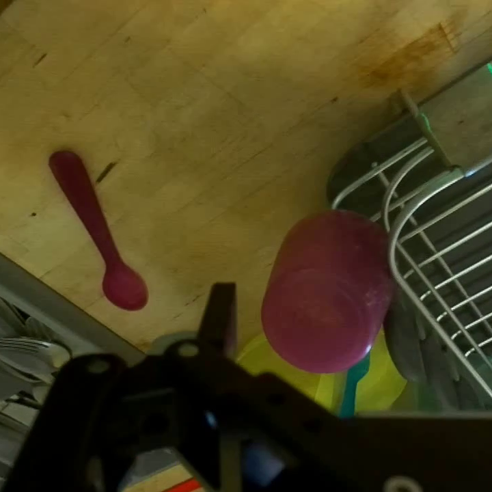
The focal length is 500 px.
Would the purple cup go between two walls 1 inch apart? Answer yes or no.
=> no
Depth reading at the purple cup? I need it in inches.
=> Close to 9.6 inches.
